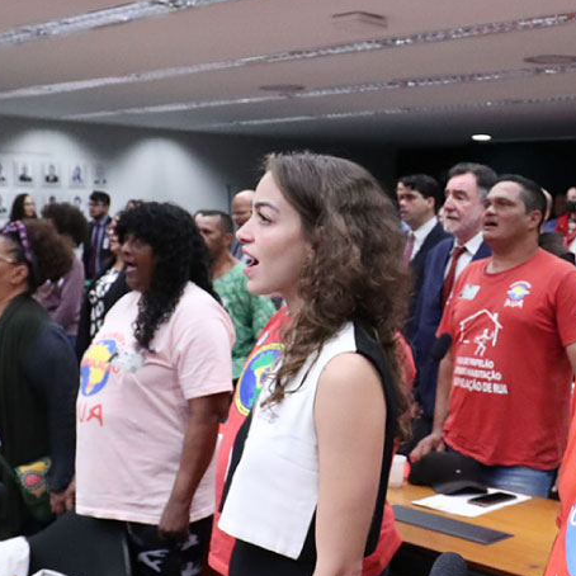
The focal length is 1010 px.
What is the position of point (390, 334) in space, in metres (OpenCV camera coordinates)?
(0.19, 0.08, 1.82)

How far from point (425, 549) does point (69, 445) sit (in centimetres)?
120

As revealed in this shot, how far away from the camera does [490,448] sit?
3.42 m

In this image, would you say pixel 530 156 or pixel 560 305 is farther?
pixel 530 156

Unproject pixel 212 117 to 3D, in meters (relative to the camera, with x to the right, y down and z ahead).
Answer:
(-0.94, -2.18, 13.40)

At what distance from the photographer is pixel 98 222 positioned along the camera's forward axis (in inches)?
423

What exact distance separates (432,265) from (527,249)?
1.79 metres

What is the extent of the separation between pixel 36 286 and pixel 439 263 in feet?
8.12

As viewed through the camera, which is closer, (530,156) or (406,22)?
(406,22)

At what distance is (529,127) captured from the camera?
531 inches

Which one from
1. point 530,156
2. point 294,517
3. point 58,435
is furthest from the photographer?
point 530,156

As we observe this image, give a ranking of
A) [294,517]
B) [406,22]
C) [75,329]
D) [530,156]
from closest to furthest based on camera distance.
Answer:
[294,517] → [406,22] → [75,329] → [530,156]

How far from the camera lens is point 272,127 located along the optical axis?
1481cm

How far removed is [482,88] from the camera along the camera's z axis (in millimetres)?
9809

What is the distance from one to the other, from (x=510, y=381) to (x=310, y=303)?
1778 mm

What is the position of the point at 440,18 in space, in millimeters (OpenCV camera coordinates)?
(990, -1724, 6541)

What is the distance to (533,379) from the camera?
335cm

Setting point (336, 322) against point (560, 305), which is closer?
point (336, 322)

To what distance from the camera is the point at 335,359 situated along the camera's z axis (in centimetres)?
169

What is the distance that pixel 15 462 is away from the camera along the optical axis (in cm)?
321

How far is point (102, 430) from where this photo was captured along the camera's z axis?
9.28 ft

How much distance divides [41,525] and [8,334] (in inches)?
25.4

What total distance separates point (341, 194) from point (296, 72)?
7454 mm
